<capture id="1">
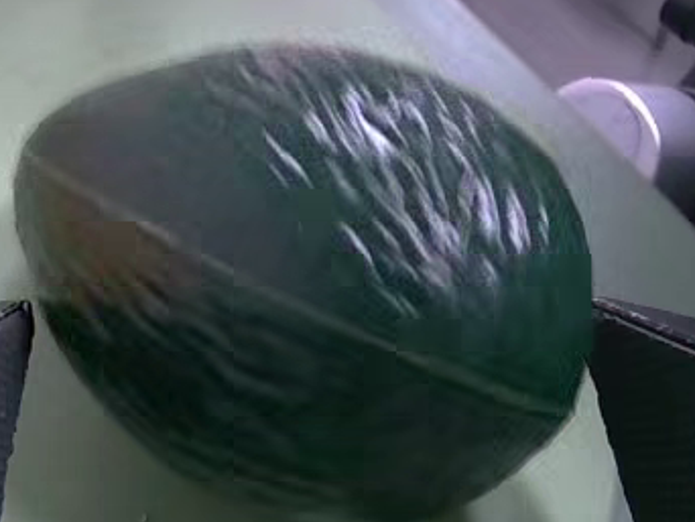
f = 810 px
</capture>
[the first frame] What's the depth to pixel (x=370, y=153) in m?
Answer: 0.088
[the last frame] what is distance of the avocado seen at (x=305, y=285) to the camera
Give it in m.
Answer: 0.078
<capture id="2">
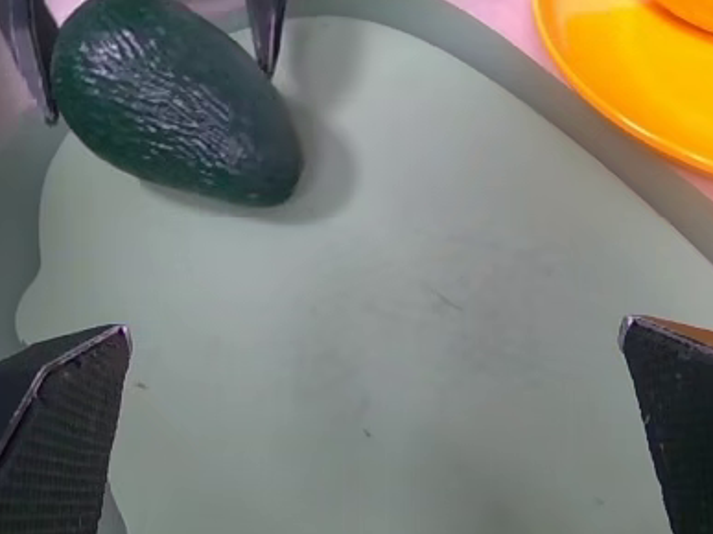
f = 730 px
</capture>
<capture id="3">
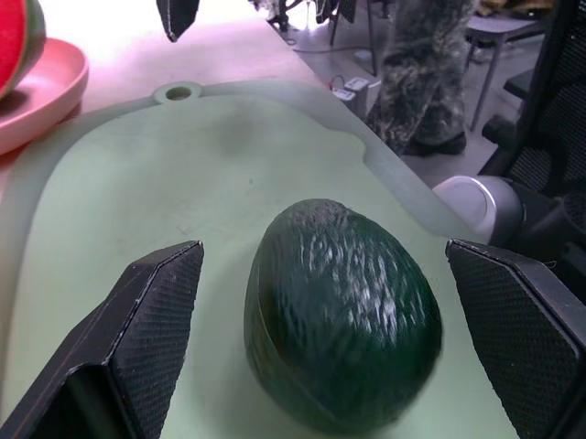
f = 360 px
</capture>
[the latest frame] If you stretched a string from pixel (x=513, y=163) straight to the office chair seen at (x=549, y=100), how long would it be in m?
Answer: 0.104
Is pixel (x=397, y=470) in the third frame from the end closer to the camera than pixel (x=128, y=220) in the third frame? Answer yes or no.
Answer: yes
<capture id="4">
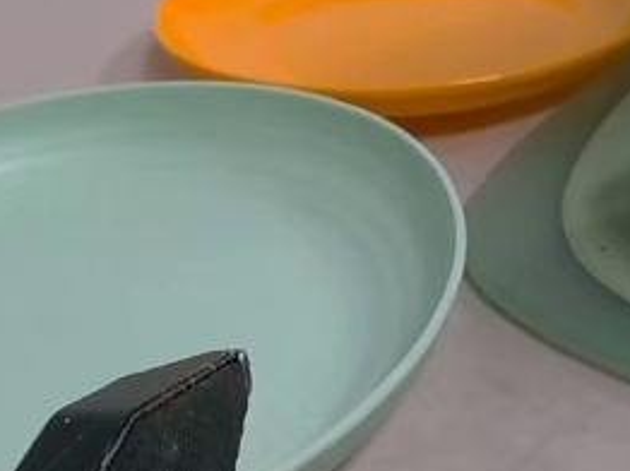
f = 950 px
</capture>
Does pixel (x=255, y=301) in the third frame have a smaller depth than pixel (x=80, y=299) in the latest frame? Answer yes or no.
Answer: yes
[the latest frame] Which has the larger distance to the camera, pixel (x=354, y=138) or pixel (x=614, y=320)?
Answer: pixel (x=354, y=138)
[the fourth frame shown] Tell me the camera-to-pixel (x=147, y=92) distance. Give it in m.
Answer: 0.313
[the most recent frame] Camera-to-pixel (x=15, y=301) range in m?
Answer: 0.254
